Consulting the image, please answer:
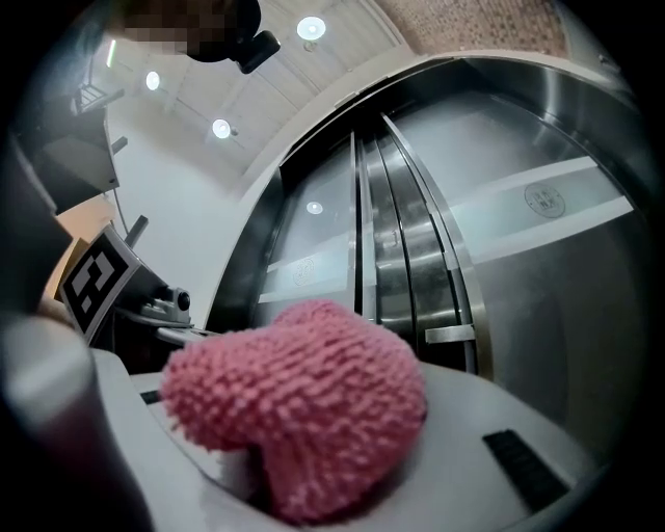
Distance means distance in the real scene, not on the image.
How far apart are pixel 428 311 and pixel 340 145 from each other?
1.344 m

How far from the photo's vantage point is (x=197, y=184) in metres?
2.841

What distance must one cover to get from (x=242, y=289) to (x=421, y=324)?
3.051ft

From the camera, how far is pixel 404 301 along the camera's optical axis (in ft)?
1.135

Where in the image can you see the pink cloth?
(301, 405)

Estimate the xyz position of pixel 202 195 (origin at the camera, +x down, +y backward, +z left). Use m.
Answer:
(-1.673, -2.902, 3.111)

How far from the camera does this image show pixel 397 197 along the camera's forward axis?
49.1 centimetres

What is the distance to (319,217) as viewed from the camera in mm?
787

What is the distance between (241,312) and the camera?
83.0 cm

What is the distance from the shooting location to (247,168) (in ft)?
12.749

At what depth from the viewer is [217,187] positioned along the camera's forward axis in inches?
127.39

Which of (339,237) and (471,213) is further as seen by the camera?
(339,237)

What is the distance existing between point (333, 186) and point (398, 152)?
1.306 ft

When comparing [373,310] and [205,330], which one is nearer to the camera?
[373,310]

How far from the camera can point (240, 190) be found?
369.5cm

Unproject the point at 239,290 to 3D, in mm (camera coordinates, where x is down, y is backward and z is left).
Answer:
(145, -853, 560)

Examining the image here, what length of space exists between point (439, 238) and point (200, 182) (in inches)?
188.21
